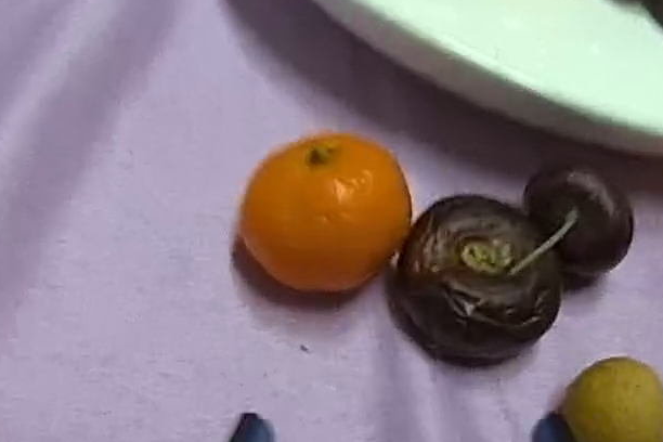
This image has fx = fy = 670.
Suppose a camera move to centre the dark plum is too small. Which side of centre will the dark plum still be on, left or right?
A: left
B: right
B
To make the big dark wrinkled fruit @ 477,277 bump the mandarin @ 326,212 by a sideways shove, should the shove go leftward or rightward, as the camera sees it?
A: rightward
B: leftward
B
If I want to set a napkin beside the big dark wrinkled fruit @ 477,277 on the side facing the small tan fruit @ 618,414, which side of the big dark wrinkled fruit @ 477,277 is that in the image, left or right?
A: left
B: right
B
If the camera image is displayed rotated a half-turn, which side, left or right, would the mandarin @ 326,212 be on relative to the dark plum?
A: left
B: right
B
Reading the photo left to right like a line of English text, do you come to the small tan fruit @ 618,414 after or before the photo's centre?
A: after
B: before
A
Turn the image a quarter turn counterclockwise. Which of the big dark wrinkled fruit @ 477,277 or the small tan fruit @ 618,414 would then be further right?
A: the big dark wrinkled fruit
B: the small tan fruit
B
